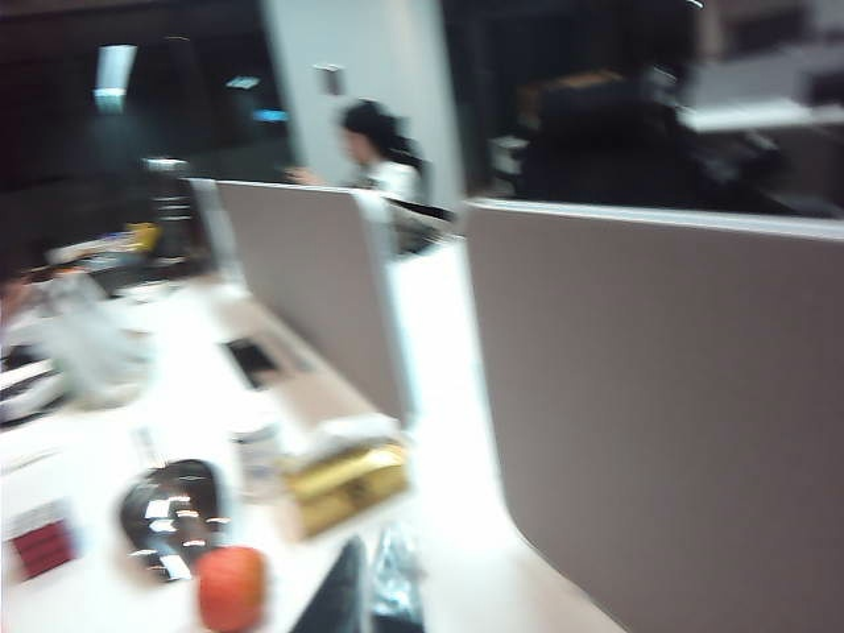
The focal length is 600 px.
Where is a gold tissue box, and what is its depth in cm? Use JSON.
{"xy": [347, 482], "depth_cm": 65.6}
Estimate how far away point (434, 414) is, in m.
0.877
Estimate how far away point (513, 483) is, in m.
0.538
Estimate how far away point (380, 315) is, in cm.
73.9
